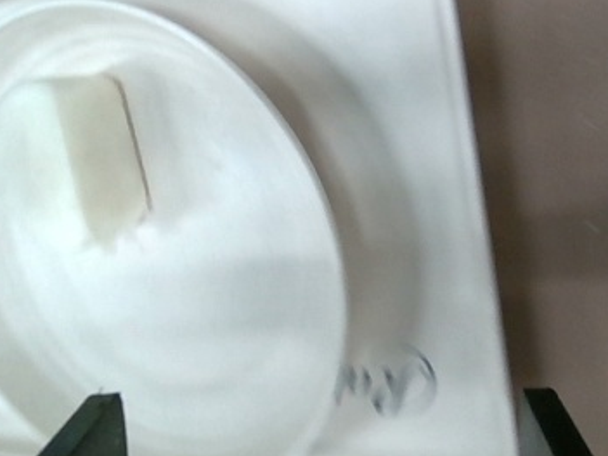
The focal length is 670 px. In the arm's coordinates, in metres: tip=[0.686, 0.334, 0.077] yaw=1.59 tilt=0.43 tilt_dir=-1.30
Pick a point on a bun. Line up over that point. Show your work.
Bun: at (89, 165)
Going straight down, the gripper lands at: (424, 286)
Offset right in the picture ≈ -0.113 m
Offset up in the picture ≈ 0.041 m
Picture right, in the arm's axes = (cos(yaw), sin(yaw)) = (cos(1.59), sin(1.59)) = (-0.019, 1.000)
Picture up, in the arm's axes = (-sin(yaw), cos(yaw)) = (-1.000, -0.019)
Move = offset right * picture right + offset up * picture up = -0.113 * (-0.019, 1.000) + 0.041 * (-1.000, -0.019) = (-0.039, -0.114) m
Goal = tip + move = (0.686, 0.334) + (-0.039, -0.114) = (0.647, 0.220) m
Length of the move = sqrt((-0.039)^2 + (-0.114)^2) = 0.120 m
Lined up to begin with (within 0.02 m)? 0.120 >= 0.02, so no
